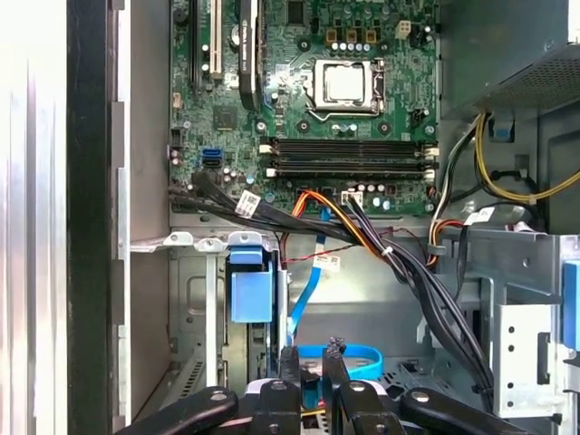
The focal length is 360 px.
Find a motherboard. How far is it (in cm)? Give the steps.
Location: (299, 95)
Opposite edges: (172, 107), (436, 107)
Apparent size = 436 - 172 = 264 px
Actual size: about 24.1 cm
Depth = focal length * actual size / apparent size = 360 * 24.1 / 264 = 32.9 cm
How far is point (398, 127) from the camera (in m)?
0.331
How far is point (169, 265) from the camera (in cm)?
33.5
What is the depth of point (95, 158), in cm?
16.5
